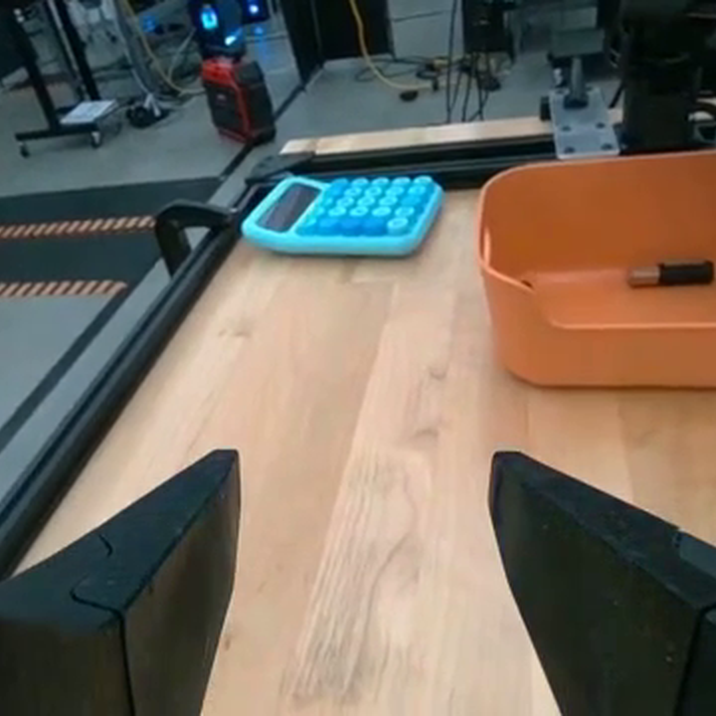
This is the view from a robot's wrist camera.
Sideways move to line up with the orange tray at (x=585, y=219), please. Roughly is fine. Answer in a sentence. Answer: The lateral shift required before the jaws line up with the orange tray is 161 mm to the right.
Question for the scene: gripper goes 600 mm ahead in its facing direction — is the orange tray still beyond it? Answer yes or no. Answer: No.
